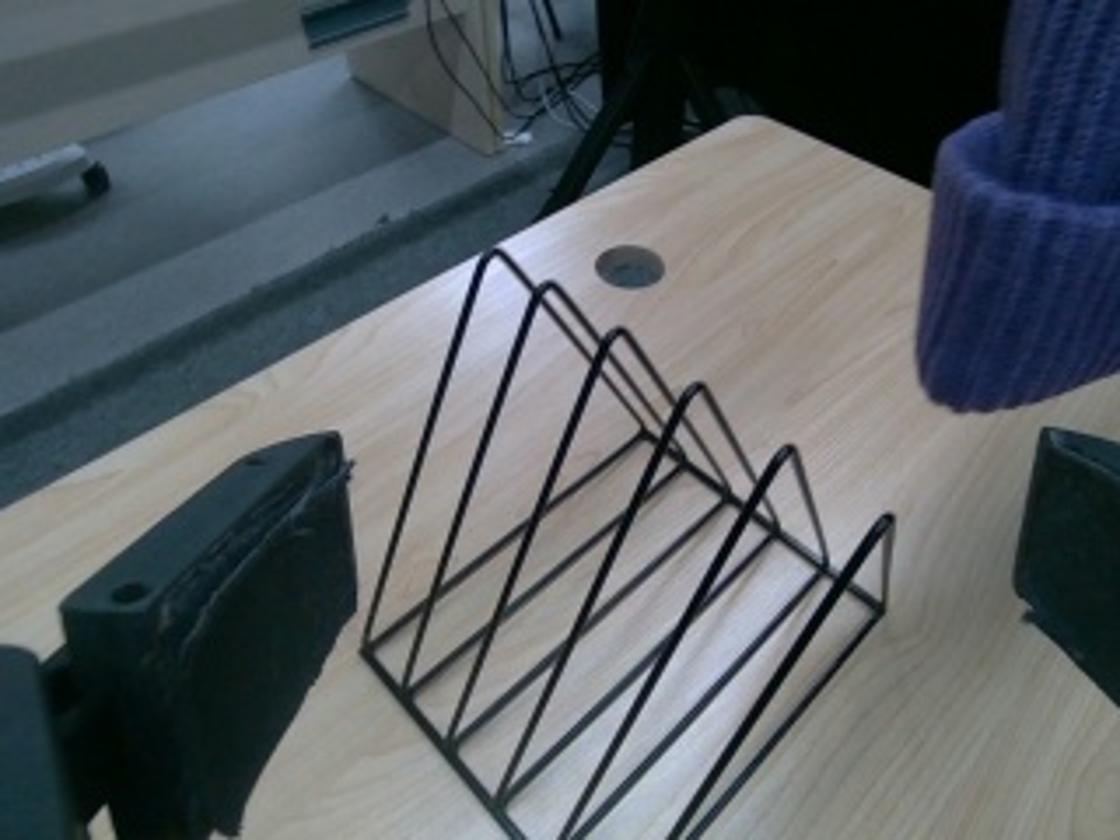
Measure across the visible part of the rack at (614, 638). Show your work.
Real span ≈ 22.9 cm
Opposite edges: (412, 473), (787, 736)
Span in the image = √((787 − 412)² + (736 − 473)²) = 458 px
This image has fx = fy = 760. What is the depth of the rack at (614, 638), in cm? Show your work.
Distance from the camera = focal length × real span ÷ span in the image = 760 × 22.9 ÷ 458 = 38.0 cm
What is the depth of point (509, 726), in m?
0.327
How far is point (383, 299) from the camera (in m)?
1.401
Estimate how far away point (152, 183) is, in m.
1.620
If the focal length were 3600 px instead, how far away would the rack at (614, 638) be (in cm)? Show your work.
Distance from the camera = focal length × real span ÷ span in the image = 3600 × 22.9 ÷ 458 = 180.0 cm
